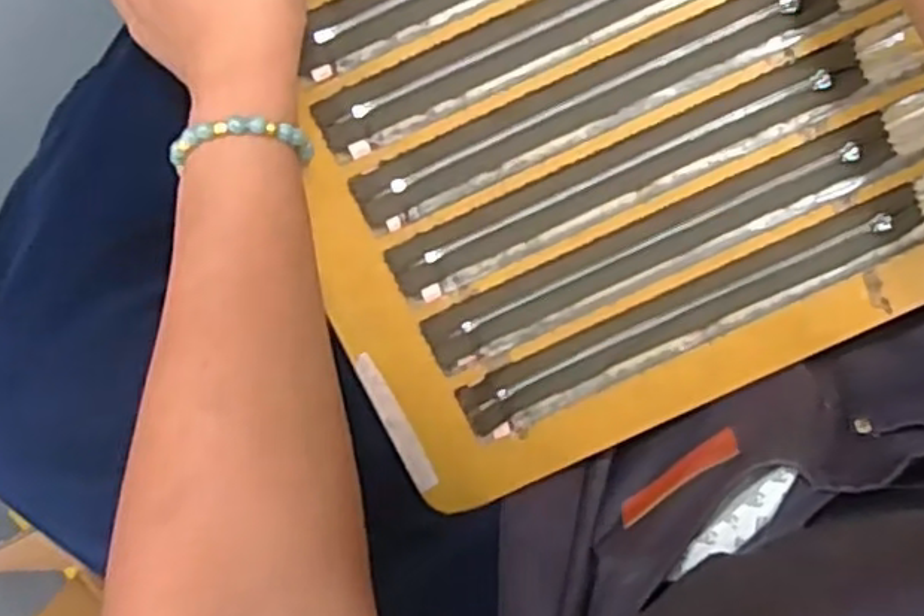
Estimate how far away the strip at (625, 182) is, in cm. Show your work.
Edge pixels: (397, 282), (859, 66)
True span: about 25.9 cm
Apparent span = sqrt((859 - 397)^2 + (282 - 66)^2) = 510 px
Focal length: about 860 px
Depth = focal length * true span / apparent span = 860 * 25.9 / 510 = 43.7 cm
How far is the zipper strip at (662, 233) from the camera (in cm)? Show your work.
Edge pixels: (433, 350), (887, 139)
True span: about 25.9 cm
Apparent span = sqrt((887 - 433)^2 + (350 - 139)^2) = 501 px
Depth = focal length * true span / apparent span = 860 * 25.9 / 501 = 44.5 cm
